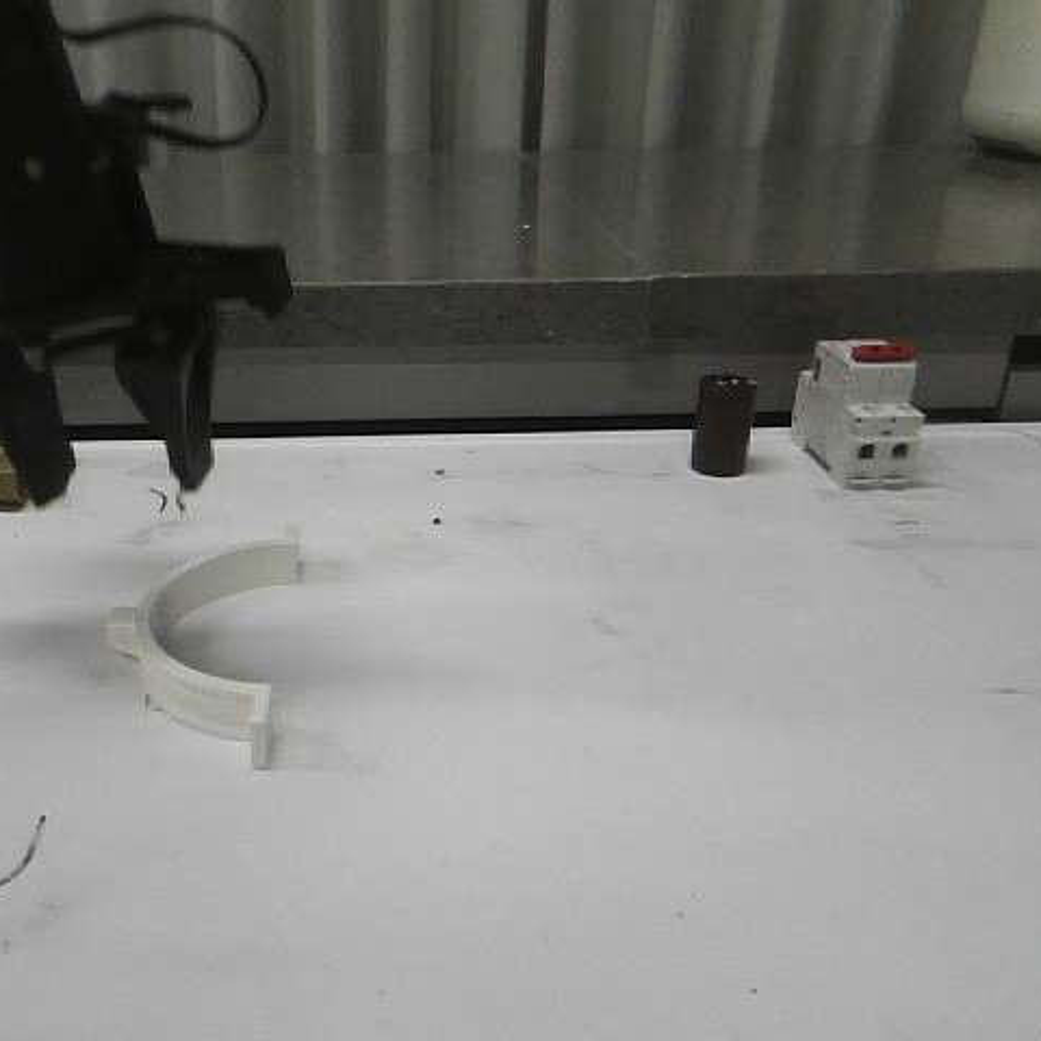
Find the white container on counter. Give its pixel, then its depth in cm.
(1018, 87), 101.3 cm
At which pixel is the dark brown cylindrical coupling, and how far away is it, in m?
(721, 428), 0.578 m
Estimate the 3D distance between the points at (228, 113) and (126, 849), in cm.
103.3
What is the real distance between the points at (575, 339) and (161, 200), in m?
0.775
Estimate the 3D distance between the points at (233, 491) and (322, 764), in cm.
24.6
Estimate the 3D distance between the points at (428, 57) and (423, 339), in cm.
73.6
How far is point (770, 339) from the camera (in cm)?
63.4
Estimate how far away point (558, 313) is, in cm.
62.0
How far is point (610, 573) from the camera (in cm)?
49.4
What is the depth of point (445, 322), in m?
0.625
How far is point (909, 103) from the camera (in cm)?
127.6
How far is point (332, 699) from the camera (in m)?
0.409
